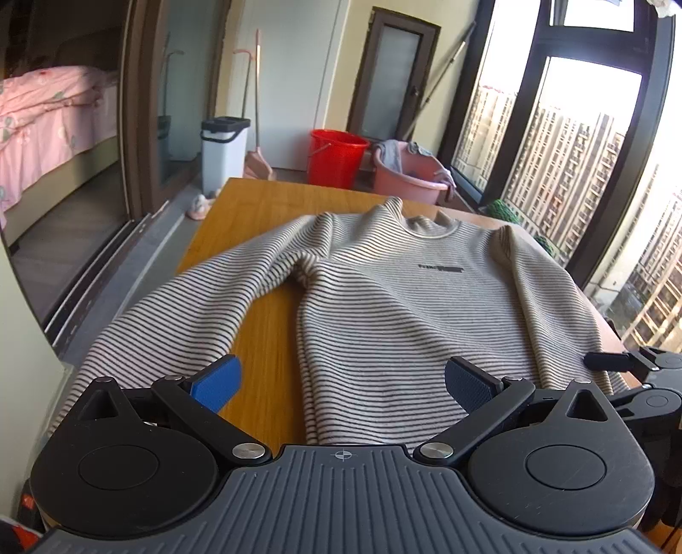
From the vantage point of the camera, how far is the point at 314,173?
1.74m

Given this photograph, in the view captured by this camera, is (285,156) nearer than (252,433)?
No

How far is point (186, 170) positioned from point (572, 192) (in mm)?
1791

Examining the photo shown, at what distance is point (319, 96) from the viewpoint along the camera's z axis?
1.68 meters

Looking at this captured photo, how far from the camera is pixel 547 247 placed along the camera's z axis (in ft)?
3.28

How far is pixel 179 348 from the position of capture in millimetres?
176

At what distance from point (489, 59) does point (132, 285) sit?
2184 mm

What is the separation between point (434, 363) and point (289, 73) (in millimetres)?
1907

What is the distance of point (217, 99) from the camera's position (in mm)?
1588

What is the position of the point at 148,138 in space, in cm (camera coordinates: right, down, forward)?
(-72.5, -53.6, 93.5)

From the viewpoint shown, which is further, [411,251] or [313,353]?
[411,251]

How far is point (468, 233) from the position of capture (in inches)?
14.63

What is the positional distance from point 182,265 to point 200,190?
4.624 feet

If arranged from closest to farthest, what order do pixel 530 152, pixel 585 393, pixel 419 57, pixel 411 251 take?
pixel 585 393 < pixel 411 251 < pixel 530 152 < pixel 419 57

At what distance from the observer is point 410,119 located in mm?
1804

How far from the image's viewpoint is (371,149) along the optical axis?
6.078 ft

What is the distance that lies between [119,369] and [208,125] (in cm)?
143.3

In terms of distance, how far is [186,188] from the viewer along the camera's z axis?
145.1 centimetres

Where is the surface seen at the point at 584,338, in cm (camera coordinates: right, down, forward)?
(25.6, 6.0, 26.1)

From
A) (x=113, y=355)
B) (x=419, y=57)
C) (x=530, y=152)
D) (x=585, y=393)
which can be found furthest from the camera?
(x=419, y=57)

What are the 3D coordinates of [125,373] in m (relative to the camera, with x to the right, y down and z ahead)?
(-0.128, 0.054, 0.150)

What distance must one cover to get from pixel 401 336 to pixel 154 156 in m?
1.24
